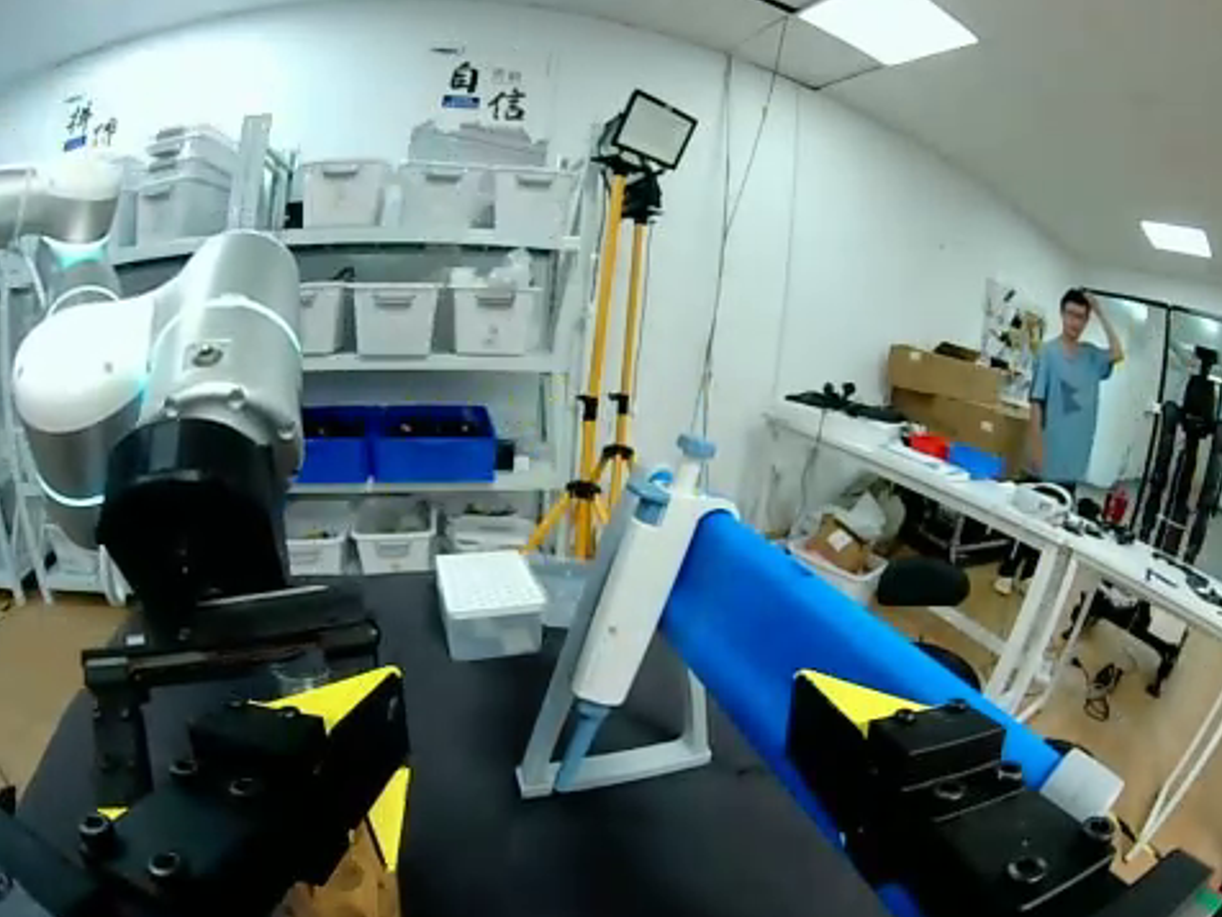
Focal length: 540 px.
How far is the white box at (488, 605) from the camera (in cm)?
56.1
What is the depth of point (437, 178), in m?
1.497
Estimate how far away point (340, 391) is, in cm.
209.3
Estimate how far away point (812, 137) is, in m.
2.377
